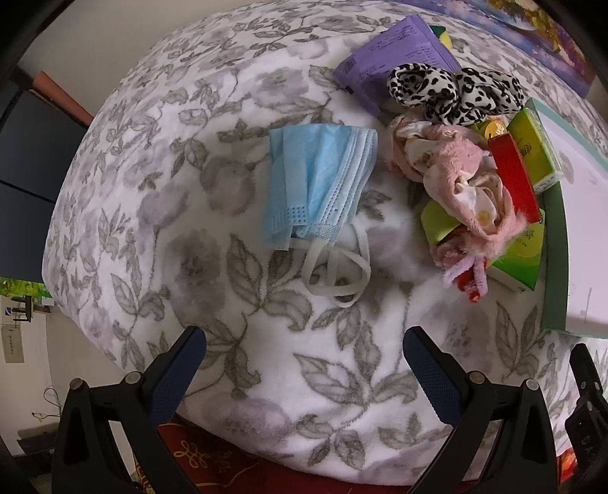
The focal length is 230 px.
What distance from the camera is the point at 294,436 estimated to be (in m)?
0.13

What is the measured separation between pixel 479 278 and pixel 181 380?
14.9cm

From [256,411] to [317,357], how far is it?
6.4 centimetres

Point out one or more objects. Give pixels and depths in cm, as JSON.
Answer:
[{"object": "blue mask", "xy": [315, 190], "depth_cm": 13.1}]

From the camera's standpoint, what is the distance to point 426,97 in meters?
0.09

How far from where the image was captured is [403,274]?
0.14 m

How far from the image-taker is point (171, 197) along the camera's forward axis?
18.4 cm

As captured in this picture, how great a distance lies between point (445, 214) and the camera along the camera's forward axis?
116 mm

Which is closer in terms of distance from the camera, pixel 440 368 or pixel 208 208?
pixel 440 368

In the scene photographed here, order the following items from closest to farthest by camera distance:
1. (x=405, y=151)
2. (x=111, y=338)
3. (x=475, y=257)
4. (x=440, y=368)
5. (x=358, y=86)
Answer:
(x=440, y=368), (x=475, y=257), (x=405, y=151), (x=358, y=86), (x=111, y=338)

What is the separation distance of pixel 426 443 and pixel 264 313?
0.16m

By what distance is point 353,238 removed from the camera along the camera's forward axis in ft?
0.49

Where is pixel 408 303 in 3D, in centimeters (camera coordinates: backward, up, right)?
(-13.6, -2.7, 6.7)

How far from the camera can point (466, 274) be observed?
0.10 m

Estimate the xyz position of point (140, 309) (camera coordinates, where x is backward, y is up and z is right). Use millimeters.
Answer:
(-174, -45, -150)

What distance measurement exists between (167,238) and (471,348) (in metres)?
0.25

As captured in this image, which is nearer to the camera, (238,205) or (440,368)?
(440,368)

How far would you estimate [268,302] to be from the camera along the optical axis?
153 millimetres
